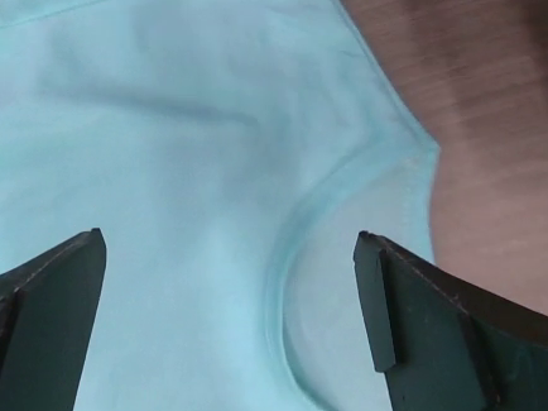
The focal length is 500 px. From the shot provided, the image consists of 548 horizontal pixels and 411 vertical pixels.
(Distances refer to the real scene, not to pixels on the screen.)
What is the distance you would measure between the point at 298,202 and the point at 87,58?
133 millimetres

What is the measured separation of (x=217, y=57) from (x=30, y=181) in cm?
12.2

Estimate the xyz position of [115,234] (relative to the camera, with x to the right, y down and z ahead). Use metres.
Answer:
(-0.086, 0.016, 0.262)

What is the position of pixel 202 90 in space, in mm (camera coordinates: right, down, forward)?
(-36, -59, 248)

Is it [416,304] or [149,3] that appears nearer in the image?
[416,304]

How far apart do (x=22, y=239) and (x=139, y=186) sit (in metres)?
0.07

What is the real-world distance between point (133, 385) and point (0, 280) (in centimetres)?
19.6

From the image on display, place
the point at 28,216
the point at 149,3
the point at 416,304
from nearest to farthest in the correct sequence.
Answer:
the point at 416,304
the point at 149,3
the point at 28,216

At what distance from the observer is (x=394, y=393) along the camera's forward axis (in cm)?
12.1

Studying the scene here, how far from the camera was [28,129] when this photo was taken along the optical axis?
257 mm

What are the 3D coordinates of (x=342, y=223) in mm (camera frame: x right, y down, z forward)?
(34, 9, 253)

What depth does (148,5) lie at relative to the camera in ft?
0.80

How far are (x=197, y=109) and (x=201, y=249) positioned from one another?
7.3 centimetres

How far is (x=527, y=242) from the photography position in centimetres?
24.9

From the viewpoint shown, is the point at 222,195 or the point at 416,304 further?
the point at 222,195

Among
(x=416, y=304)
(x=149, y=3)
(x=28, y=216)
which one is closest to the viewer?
(x=416, y=304)

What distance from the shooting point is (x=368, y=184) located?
9.83 inches

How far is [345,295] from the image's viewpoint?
25.9cm

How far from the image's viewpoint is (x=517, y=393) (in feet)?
0.23

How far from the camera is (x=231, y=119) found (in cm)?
24.9

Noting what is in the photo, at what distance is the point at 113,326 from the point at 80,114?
0.384 ft

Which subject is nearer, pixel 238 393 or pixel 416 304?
pixel 416 304

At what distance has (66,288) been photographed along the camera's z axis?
0.379ft
